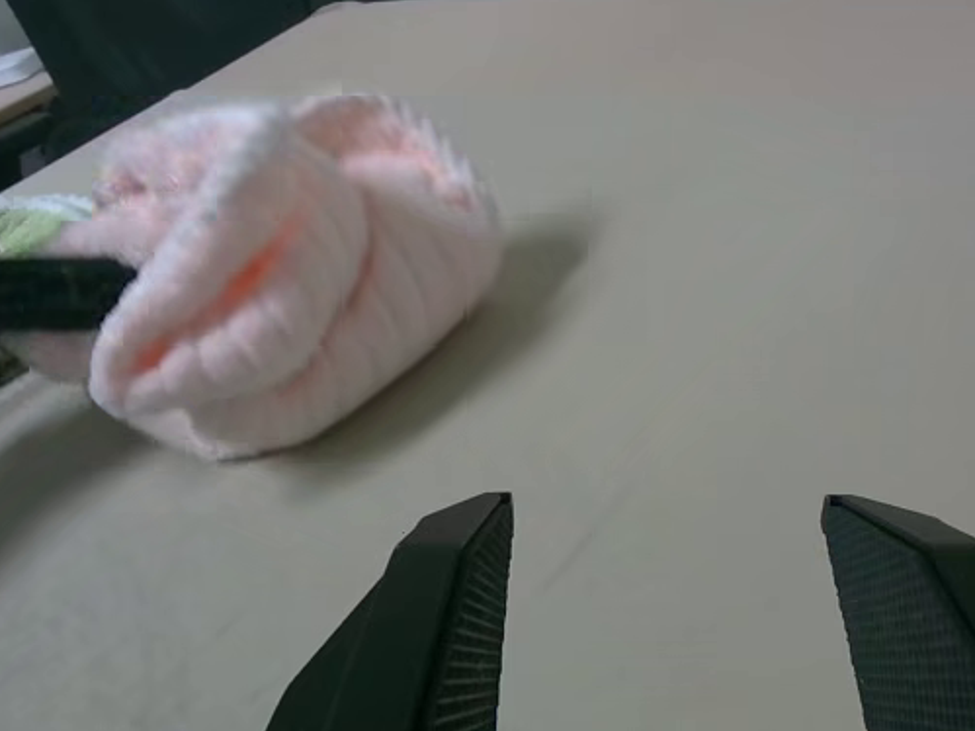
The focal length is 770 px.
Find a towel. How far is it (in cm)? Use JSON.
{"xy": [288, 264], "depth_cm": 24.2}
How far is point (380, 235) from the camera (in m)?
0.269
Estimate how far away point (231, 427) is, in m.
0.269
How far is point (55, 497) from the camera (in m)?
0.292
